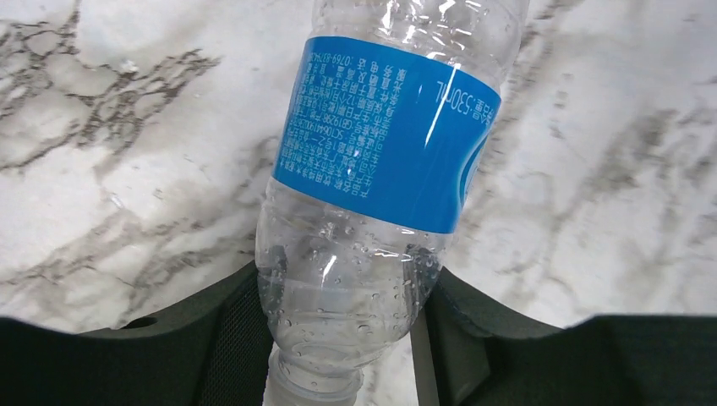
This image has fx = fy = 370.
Q1. camera to point <166, 248> distance pls
Use cm. Format: JSON
A1. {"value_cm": 16.8}

Q2. point <694, 26> vs point <420, 74>, which is further away
Format: JSON
A2. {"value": "point <694, 26>"}

Q3. Quick check: how far is point <420, 74> from point <166, 248>? Use cm. Format: JSON
A3. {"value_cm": 14.3}

Q4. Point <385, 139> — depth? Use cm. Format: JSON
A4. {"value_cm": 8.3}

